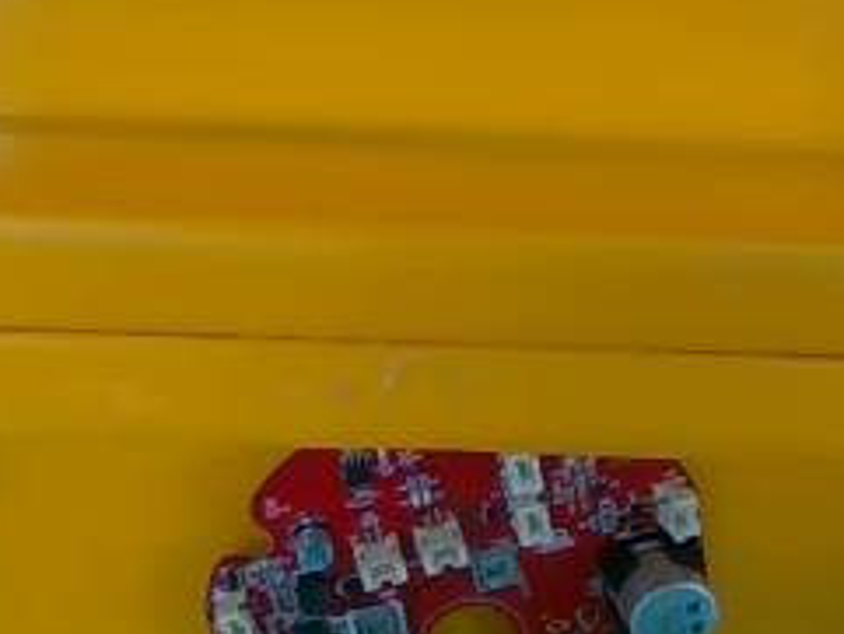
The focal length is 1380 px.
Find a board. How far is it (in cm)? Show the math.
Pixel: (467, 625)
Edge pixels: (211, 625), (716, 625)
Size in the image = 716 − 211 = 505 px
Physical size ≈ 8.9 cm
Distance = focal length × physical size / size in the image = 1380 × 8.9 / 505 = 24.3 cm
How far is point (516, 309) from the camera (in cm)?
18.2
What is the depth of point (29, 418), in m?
0.184
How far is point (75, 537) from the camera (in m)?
0.256
